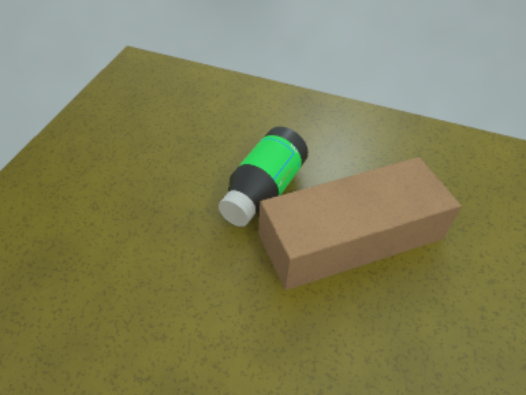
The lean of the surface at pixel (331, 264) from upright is 0°.
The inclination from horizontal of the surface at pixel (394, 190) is 0°.
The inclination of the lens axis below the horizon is 49°.
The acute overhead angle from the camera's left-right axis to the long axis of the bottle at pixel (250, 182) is 60°.
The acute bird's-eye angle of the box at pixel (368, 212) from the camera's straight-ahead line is 66°.
